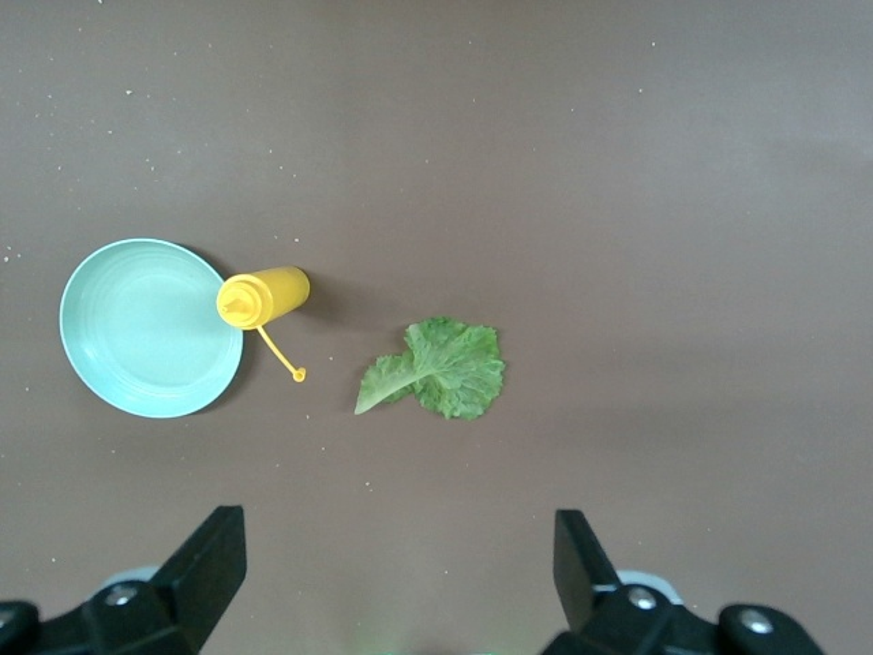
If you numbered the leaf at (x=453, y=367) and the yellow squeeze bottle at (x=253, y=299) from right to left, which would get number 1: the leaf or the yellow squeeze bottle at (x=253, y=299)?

the leaf

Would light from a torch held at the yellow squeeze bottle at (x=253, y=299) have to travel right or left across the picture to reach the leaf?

right

